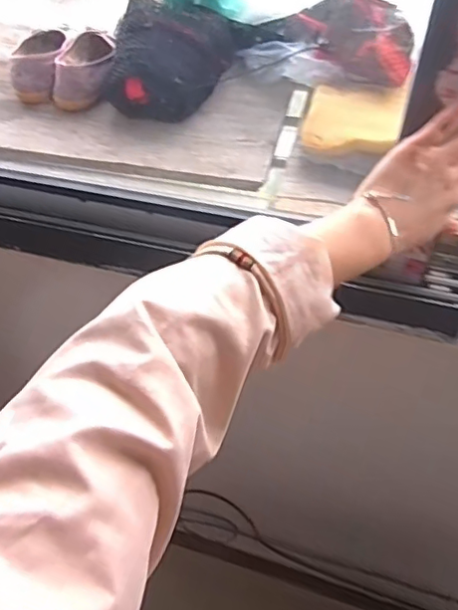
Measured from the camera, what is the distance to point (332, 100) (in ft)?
2.334

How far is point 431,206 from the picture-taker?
0.438m

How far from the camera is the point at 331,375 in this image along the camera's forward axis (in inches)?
49.60

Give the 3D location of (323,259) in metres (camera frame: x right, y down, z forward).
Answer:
(0.057, -0.031, 0.367)

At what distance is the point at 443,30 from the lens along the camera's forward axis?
0.400m

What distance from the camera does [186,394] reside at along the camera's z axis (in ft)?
0.939

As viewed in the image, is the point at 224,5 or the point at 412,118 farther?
the point at 224,5

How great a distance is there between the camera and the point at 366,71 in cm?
71.5

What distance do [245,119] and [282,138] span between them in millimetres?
56

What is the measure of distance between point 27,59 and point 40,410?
65.6 centimetres

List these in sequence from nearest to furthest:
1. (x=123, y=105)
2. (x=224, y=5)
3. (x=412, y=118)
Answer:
(x=412, y=118) < (x=123, y=105) < (x=224, y=5)

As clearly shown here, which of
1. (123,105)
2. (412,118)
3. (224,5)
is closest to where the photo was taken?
(412,118)

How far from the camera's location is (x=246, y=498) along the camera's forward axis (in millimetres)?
1232

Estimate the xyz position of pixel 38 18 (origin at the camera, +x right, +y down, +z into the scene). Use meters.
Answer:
(-0.407, -0.615, 1.131)

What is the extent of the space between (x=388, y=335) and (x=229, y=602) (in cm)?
62.9

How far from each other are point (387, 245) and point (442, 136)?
92 millimetres

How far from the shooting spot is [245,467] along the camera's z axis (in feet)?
4.070

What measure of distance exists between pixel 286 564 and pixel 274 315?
1.005 m

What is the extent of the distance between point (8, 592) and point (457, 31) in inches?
16.43

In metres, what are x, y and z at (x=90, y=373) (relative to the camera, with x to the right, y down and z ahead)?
(-0.069, 0.031, 0.280)

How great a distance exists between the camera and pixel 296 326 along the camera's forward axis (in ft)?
1.166

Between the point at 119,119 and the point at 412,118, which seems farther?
the point at 119,119
